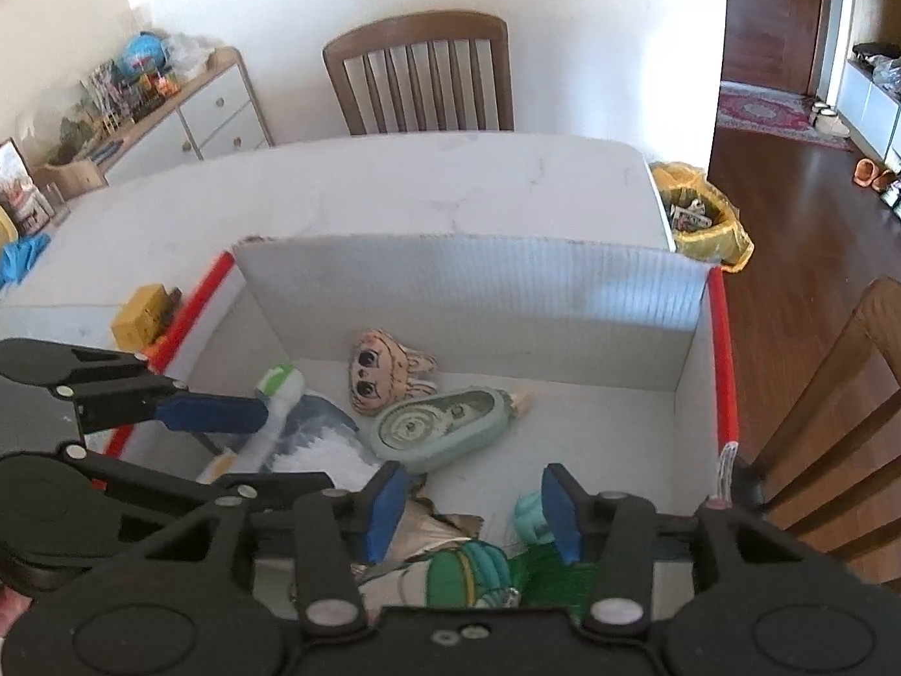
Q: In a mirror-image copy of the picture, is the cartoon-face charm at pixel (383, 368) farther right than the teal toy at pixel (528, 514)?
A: yes
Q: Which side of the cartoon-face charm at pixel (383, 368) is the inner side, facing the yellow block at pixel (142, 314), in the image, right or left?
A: left
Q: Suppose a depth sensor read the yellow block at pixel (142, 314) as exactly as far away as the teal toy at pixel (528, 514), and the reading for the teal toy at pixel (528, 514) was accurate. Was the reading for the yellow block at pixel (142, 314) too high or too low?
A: too low
